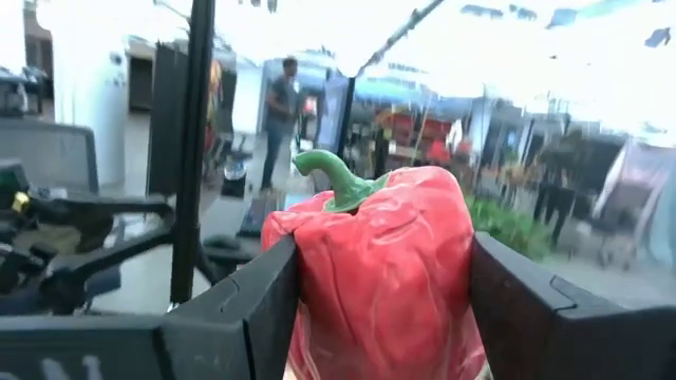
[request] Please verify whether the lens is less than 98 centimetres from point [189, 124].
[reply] yes
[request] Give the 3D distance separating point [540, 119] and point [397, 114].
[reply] 1483 millimetres
